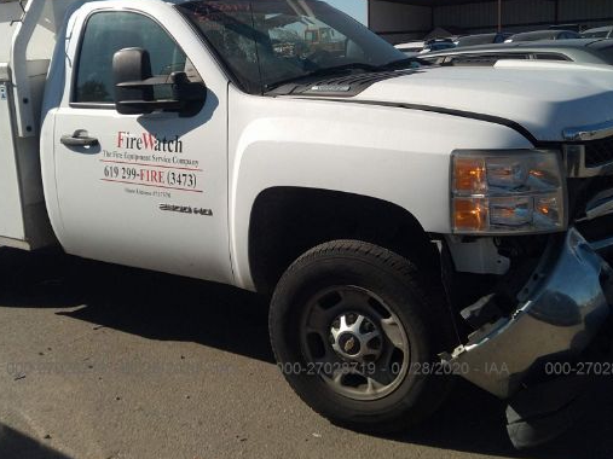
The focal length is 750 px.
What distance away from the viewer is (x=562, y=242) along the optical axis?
10.1ft

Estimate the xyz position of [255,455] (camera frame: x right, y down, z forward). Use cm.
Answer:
(-23, 101, 346)

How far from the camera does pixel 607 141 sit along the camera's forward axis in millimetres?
3305

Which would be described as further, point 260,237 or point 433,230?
point 260,237

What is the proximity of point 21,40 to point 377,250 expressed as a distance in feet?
8.80

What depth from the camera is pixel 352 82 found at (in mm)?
3664

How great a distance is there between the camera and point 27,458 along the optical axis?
11.3ft

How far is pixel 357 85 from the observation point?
11.7 ft

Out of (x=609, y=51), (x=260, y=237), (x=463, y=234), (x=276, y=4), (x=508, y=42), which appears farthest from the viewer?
(x=508, y=42)

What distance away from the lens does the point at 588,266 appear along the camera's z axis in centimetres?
308

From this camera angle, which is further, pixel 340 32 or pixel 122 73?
pixel 340 32

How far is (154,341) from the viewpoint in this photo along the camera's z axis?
4.77 m

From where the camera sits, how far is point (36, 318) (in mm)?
5230

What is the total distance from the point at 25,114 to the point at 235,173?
65.5 inches

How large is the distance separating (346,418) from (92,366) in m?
1.67

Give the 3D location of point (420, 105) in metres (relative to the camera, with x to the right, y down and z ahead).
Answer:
(0.49, -0.53, 3.24)

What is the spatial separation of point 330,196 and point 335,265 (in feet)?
1.09

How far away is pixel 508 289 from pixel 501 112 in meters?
0.71

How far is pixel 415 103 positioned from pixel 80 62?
86.1 inches

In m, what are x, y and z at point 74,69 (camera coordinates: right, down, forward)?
(-1.39, -0.96, 4.40)

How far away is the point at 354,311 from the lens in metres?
3.48

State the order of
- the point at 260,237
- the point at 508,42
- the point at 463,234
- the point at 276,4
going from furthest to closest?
the point at 508,42
the point at 276,4
the point at 260,237
the point at 463,234

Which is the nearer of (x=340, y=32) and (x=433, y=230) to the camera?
(x=433, y=230)
